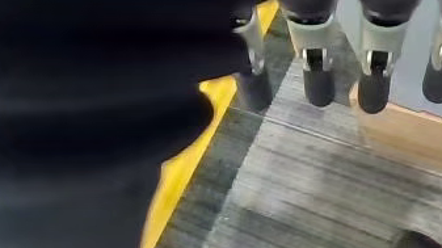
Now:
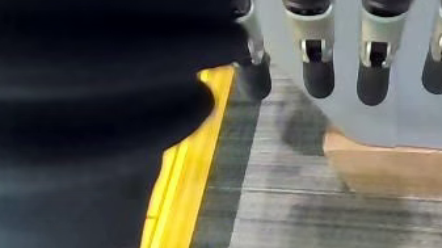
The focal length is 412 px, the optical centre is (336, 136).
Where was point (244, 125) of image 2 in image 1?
[282, 58]
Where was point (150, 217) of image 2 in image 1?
hidden
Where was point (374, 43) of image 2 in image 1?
moved
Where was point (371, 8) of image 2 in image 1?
on the gripper
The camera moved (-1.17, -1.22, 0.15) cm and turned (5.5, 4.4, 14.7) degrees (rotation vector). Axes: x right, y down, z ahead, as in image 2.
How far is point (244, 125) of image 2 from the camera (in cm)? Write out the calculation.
Same point in image 1: (282, 58)
Lens distortion: small
Without the rotation = (282, 58) rotated by (-5.5, -4.4, -14.7) degrees = (237, 117)
Parallax in y = 117 − 125 = -8 px, too small to triangulate
Depth ≈ 68.7 cm
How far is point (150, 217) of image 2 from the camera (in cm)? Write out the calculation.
Same point in image 1: hidden, so can't triangulate
Depth ≈ 46.3 cm
